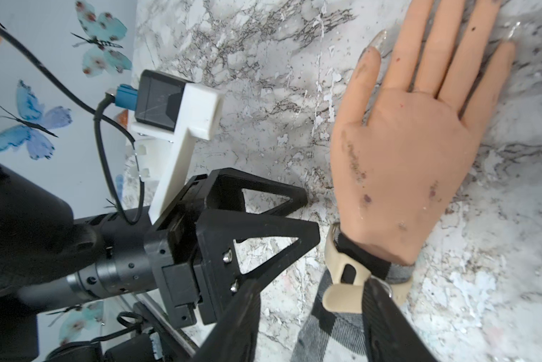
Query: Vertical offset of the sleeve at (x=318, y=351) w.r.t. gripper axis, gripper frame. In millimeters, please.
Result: 78 millimeters down
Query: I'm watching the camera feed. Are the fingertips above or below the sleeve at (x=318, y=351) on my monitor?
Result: above
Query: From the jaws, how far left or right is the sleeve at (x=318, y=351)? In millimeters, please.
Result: 8 millimeters right
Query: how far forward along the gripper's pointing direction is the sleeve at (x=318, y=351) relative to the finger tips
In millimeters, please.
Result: ~21 millimeters
